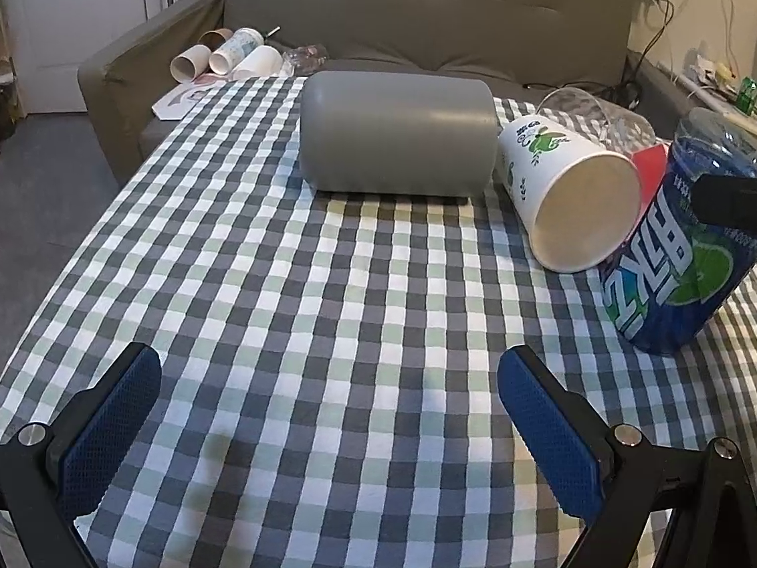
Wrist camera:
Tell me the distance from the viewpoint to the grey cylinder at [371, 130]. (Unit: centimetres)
roughly 19.9 cm
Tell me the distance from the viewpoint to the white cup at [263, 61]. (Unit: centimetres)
roughly 87.2 cm
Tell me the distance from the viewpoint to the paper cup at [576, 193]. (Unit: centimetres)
roughly 17.8 cm
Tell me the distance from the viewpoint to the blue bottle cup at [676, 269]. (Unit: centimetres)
roughly 12.8 cm
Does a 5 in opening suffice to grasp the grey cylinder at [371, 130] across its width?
yes
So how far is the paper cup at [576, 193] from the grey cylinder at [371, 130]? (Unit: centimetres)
roughly 10.9 cm
